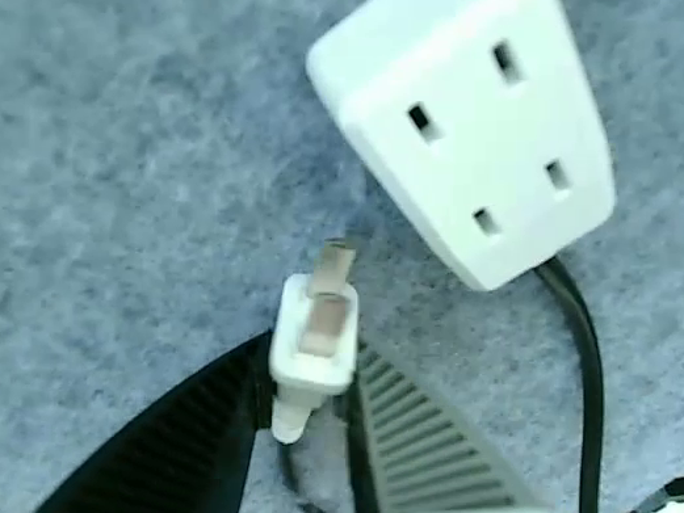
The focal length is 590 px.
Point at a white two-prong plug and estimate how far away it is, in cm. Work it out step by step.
Location: (317, 328)
Edge pixels: (272, 342), (356, 342)
Size in the image = 356 − 272 = 84 px
Physical size ≈ 1.6 cm
Depth = focal length × physical size ÷ size in the image = 590 × 1.6 ÷ 84 = 11.2 cm
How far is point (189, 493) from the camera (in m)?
0.086
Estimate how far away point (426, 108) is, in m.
0.079
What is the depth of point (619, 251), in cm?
12.8
